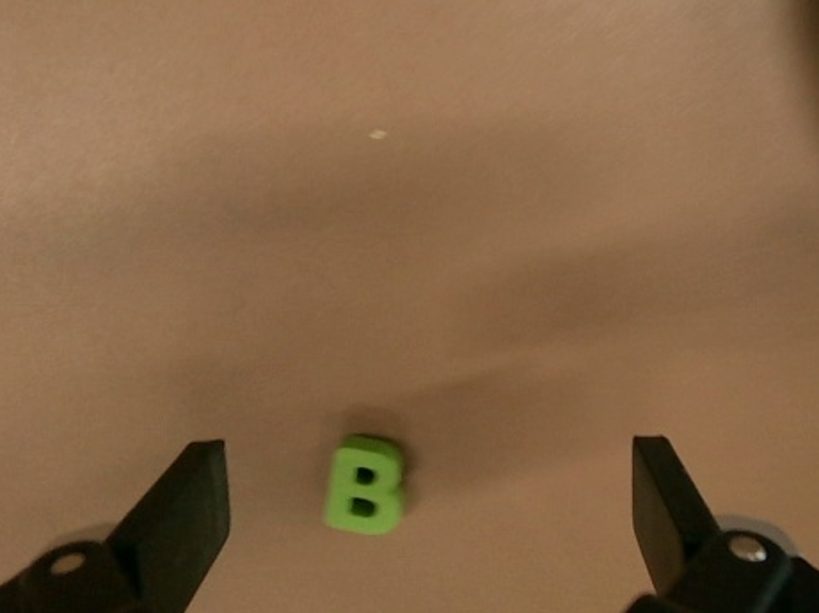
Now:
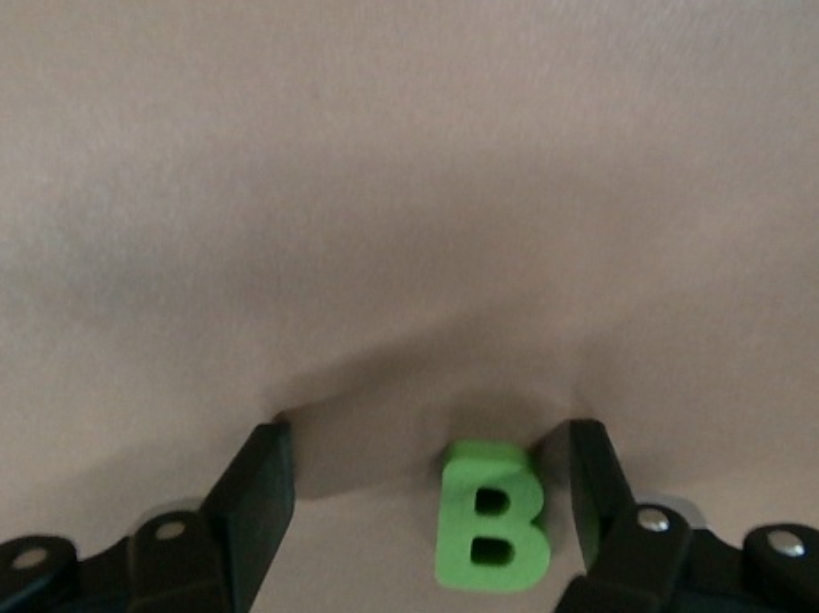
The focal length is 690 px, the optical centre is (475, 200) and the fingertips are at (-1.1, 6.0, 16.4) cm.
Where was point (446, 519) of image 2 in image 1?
[335, 485]
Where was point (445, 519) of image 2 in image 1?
[334, 485]
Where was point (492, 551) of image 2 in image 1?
[364, 508]
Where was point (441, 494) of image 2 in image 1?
[332, 468]
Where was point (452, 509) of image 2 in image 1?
[340, 479]
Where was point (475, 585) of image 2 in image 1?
[350, 527]
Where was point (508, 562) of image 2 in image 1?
[373, 515]
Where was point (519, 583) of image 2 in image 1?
[378, 529]
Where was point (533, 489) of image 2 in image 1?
[394, 470]
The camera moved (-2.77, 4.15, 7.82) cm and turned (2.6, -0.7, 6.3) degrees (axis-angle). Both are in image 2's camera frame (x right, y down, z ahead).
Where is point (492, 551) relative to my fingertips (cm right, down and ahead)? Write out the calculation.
Same point in image 1: (364, 508)
Lens distortion: small
Corrected for the turn = (364, 508) rotated by (-2.6, 0.7, -6.3) degrees = (407, 556)
Shift in x = 407 - 492 = -85 px
Pixels from centre = 407 - 475 = -68 px
Depth = (focal length · move right - pixels from centre · move ahead) / shift = (690 · (-2.77) - (-68) · 7.82) / (-85) = (-1911.3 - (-531.76)) / (-85) = -1379.54 / (-85) = 16.2 cm
Right of the camera = (x - centre x) · depth / focal length = (492 - 475) · 16.2 / 690 = 0.4 cm
Down from the camera = (y - centre y) · depth / focal length = (551 - 200) · 16.2 / 690 = 8.2 cm
Offset = (right, down, depth) - fingertips = (0.4, 8.2, 16.2) - (-1.1, 6.0, 16.4) = (1.5, 2.2, -0.2) cm
Is that point where the fingertips would close? no
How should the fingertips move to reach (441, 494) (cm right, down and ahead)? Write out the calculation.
Same point in image 1: (332, 468)
Lens distortion: small
Corrected for the turn = (332, 468) rotated by (-2.6, 0.7, -6.3) degrees = (371, 518)
Shift in x = 371 - 441 = -70 px
Pixels from centre = 371 - 475 = -104 px
Depth = (focal length · move right - pixels from centre · move ahead) / shift = (690 · (-2.77) - (-104) · 7.82) / (-70) = (-1911.3 - (-813.28)) / (-70) = -1098.02 / (-70) = 15.7 cm
Right of the camera = (x - centre x) · depth / focal length = (441 - 475) · 15.7 / 690 = -0.8 cm
Down from the camera = (y - centre y) · depth / focal length = (494 - 200) · 15.7 / 690 = 6.7 cm
Offset = (right, down, depth) - fingertips = (-0.8, 6.7, 15.7) - (-1.1, 6.0, 16.4) = (0.3, 0.7, -0.7) cm
Is that point where the fingertips would close? yes
